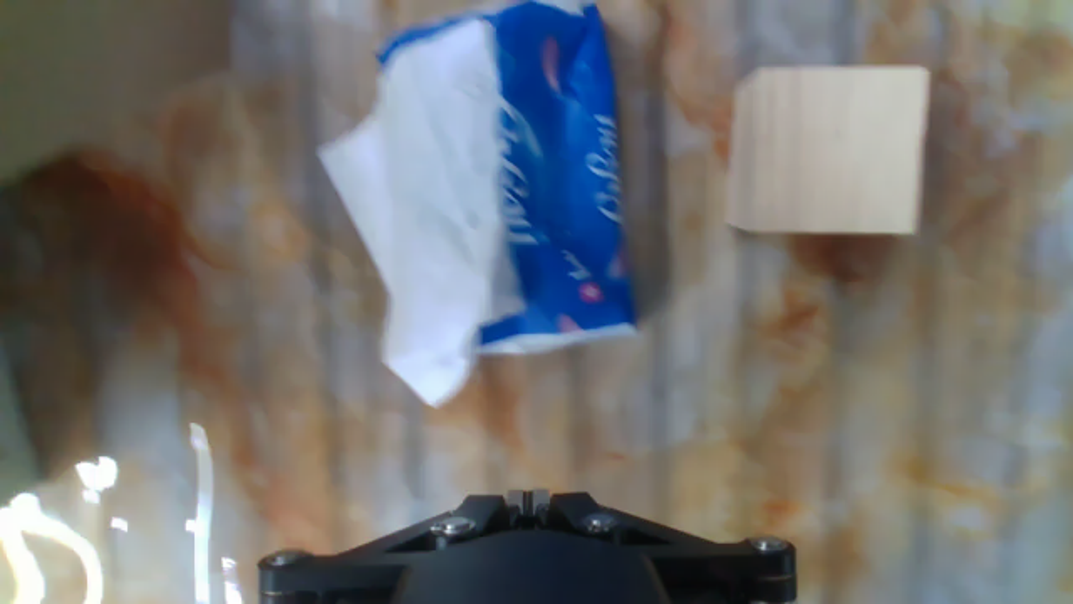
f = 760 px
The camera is 33 cm above the table.
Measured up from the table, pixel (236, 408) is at 0 cm.
